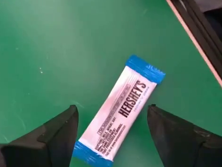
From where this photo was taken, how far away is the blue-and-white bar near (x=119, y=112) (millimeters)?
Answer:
The camera is 118 mm from the blue-and-white bar near (x=119, y=112).
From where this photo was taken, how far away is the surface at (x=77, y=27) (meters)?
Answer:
The camera is 0.140 m from the surface at (x=77, y=27).
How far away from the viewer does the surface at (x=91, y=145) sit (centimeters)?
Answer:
The surface at (x=91, y=145) sits about 11.4 cm away.
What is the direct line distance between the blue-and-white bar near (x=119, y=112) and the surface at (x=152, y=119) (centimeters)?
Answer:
About 2.8 cm.
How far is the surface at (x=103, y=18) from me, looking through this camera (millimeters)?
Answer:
I'd estimate 144 mm.
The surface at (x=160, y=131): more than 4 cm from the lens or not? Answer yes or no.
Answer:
yes
